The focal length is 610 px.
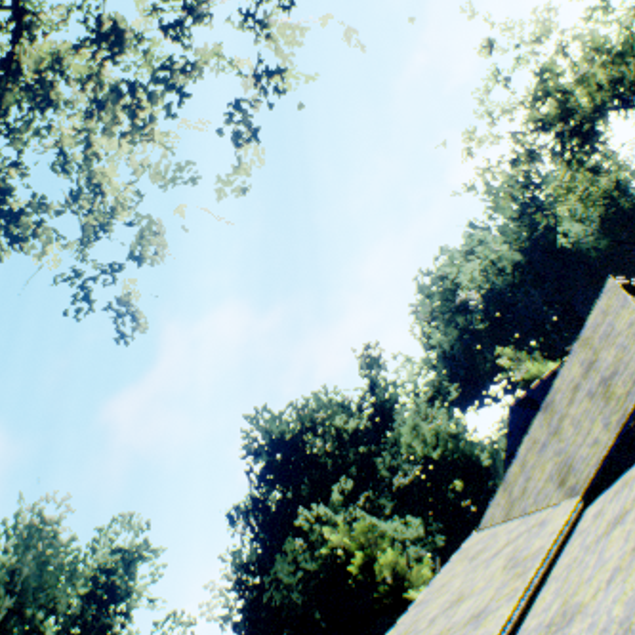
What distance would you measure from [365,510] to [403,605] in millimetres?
10291

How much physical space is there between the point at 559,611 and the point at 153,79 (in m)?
10.0

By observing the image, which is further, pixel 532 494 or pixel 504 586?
pixel 532 494

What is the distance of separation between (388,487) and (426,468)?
4.82m

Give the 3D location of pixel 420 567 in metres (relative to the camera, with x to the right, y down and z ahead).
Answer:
(5.99, 15.12, 41.59)

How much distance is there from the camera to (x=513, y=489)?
22145 mm

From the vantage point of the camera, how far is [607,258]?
84.9m

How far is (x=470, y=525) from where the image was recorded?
53.4m

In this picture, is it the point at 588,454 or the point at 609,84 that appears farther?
the point at 609,84

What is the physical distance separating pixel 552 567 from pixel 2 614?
2861 centimetres

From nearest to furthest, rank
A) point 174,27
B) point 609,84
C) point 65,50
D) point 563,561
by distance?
1. point 174,27
2. point 65,50
3. point 563,561
4. point 609,84

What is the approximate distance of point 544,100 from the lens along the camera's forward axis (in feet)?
131

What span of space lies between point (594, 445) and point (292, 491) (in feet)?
148

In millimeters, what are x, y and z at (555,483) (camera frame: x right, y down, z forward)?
(6418, 4389, 18664)

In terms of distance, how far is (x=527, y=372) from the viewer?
73740mm

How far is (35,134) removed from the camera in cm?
1217

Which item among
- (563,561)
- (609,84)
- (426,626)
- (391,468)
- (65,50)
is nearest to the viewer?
(65,50)

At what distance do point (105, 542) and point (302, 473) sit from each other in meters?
25.3

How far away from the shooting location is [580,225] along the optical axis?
275 ft

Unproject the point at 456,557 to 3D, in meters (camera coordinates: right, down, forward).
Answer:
(4.41, 7.76, 22.35)

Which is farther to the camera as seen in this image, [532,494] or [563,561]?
[532,494]

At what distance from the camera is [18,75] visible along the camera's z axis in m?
10.8

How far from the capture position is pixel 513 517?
21087 millimetres
